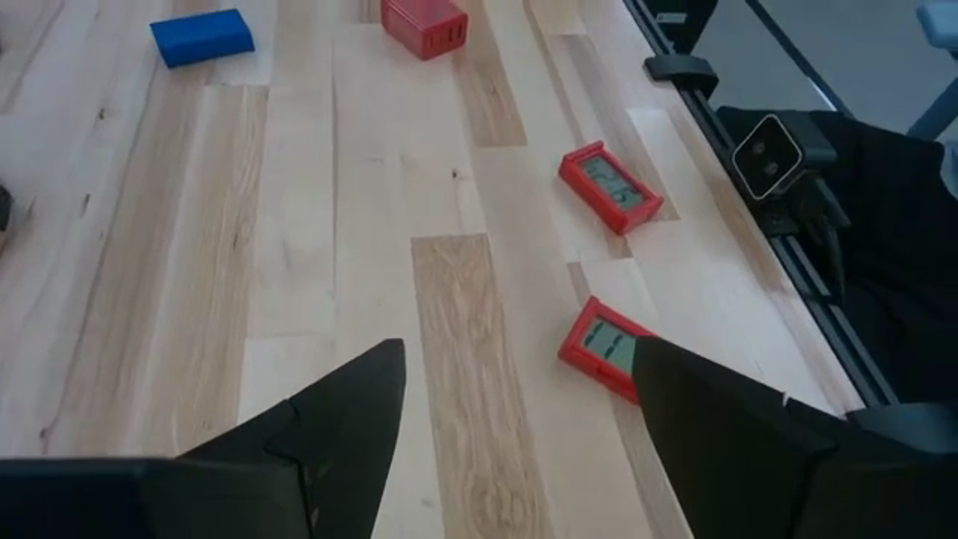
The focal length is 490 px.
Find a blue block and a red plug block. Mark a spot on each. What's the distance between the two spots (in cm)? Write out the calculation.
Blue block: pixel (198, 38), depth ~ 34.4 cm
Red plug block: pixel (437, 32), depth ~ 37.4 cm
Gap in the image plane ~ 17.0 cm
Depth gap = 37.4 - 34.4 = 3.0 cm
Straight-line distance = sqrt(gap in the image plane**2 + depth gap**2) = sqrt(17.0**2 + 3.0**2) = 17.3 cm
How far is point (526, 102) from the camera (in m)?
0.37
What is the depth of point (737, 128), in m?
0.44
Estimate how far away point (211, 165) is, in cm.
30.2
